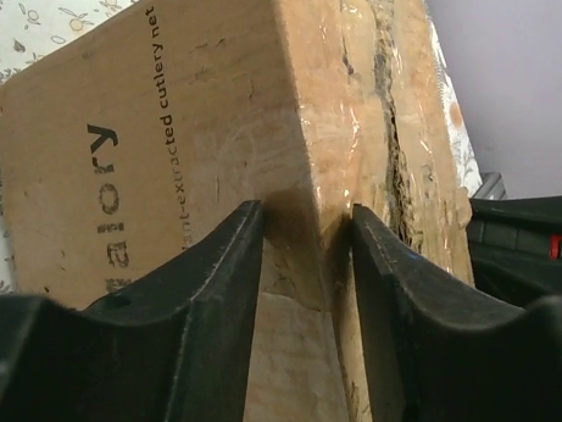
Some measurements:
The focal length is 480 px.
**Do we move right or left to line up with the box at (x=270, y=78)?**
left

